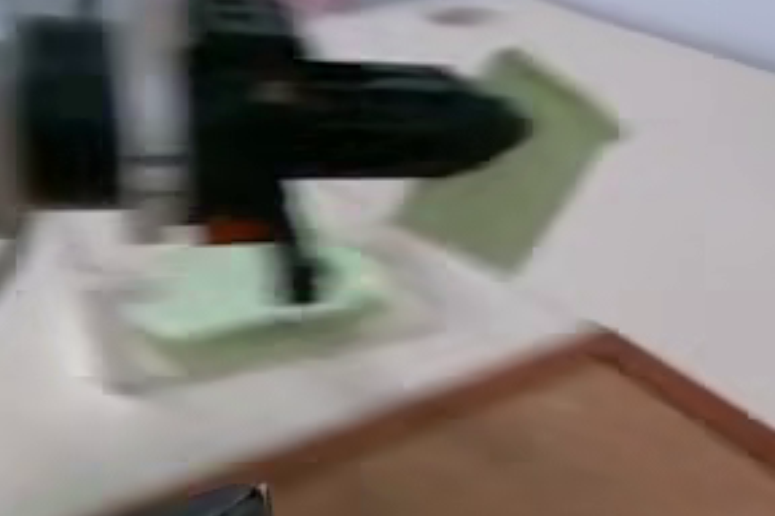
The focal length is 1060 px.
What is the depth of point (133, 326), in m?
0.423
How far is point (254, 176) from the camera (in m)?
0.278
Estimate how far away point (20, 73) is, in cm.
24.9
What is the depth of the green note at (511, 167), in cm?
33.6
